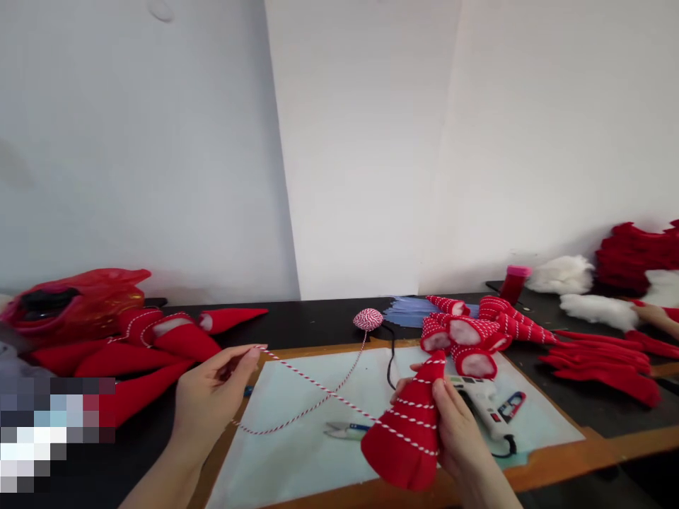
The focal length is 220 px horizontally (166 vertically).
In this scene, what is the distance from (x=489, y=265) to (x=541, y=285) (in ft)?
0.822

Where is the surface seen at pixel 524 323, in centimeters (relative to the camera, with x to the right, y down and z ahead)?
(49.9, 25.2, 50.4)

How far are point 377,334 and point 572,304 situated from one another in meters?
0.676

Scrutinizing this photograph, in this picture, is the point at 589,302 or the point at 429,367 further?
the point at 589,302

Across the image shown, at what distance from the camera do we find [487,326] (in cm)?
43.9

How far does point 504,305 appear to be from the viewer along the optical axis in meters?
0.580

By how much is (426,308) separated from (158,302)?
0.925 meters

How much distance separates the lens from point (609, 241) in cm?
80.3

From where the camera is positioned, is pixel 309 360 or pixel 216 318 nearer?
pixel 309 360

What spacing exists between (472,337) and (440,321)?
0.455 ft

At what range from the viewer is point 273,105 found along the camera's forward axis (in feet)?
1.861

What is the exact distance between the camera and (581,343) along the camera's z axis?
17.24 inches

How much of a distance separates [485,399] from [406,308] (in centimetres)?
37.0

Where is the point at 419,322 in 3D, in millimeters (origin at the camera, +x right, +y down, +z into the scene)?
(235, 267, 610)

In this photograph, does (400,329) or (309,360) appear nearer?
(309,360)

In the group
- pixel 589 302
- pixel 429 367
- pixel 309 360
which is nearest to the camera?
pixel 429 367

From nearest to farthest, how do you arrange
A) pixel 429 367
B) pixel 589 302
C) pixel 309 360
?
pixel 429 367 → pixel 309 360 → pixel 589 302

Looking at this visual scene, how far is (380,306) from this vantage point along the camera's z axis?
72.5cm

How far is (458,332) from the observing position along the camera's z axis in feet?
1.444

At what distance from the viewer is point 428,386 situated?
250 millimetres

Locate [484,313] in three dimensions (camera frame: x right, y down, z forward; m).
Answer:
(0.432, 0.236, 0.586)

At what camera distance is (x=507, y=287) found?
0.704 m

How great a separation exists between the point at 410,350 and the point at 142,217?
907 mm
